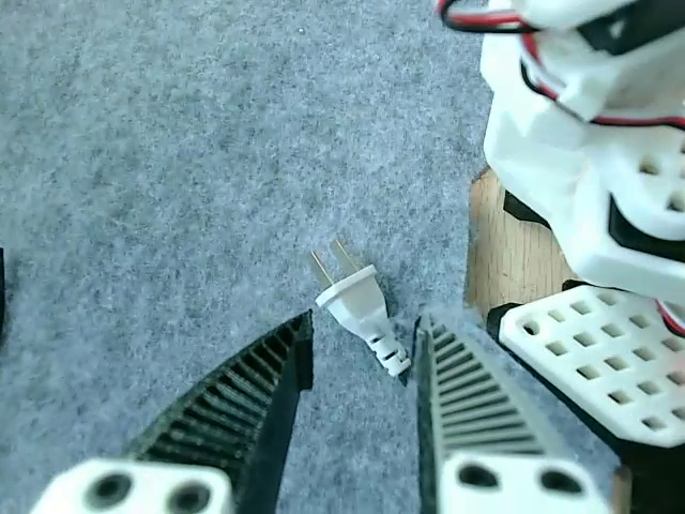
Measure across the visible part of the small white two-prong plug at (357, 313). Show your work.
Real size ~ 1.9 cm
Opposite edges: (344, 328), (381, 290)
Apparent size = sqrt((381 - 344)**2 + (328 - 290)**2) = 53 px
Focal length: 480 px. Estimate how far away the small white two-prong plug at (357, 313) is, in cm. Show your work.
Distance from the camera = focal length * real size / apparent size = 480 * 1.9 / 53 = 17.2 cm
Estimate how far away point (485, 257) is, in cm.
18.3
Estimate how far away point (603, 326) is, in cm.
14.9
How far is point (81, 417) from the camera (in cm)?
18.7
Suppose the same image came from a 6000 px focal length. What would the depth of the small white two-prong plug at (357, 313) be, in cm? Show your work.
Distance from the camera = focal length * real size / apparent size = 6000 * 1.9 / 53 = 215.1 cm
